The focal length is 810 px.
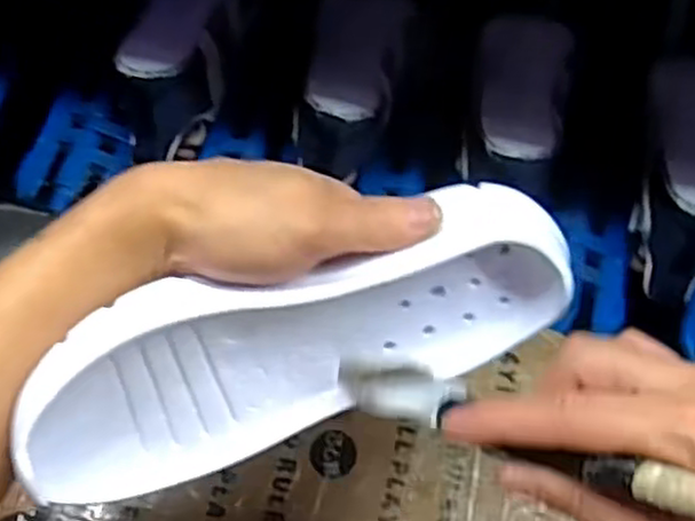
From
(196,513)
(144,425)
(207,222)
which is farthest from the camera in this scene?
(196,513)

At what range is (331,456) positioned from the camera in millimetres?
549

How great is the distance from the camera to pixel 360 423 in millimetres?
560

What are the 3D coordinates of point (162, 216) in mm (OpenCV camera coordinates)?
(-75, -17, 321)

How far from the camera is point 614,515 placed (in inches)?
11.45

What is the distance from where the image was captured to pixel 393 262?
1.161ft

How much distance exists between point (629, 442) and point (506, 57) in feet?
1.507

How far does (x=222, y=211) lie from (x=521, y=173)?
1.062ft

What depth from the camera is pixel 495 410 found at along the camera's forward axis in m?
0.303

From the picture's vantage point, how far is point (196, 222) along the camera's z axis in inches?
12.66

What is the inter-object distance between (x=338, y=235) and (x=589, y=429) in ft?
0.408

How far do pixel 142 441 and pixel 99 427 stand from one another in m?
0.023

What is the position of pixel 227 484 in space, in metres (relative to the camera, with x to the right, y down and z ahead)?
(-0.083, 0.154, 0.537)

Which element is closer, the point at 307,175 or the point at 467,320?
the point at 307,175

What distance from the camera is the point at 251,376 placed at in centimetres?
36.9

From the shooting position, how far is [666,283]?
63.7cm

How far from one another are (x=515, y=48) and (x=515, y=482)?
0.465 metres

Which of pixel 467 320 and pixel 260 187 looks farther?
pixel 467 320

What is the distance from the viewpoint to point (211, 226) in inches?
12.66

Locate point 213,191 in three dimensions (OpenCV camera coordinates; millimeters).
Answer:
(-54, -27, 324)

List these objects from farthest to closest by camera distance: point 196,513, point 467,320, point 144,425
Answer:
point 196,513
point 467,320
point 144,425

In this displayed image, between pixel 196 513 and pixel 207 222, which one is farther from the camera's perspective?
pixel 196 513

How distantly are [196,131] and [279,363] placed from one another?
0.406 m
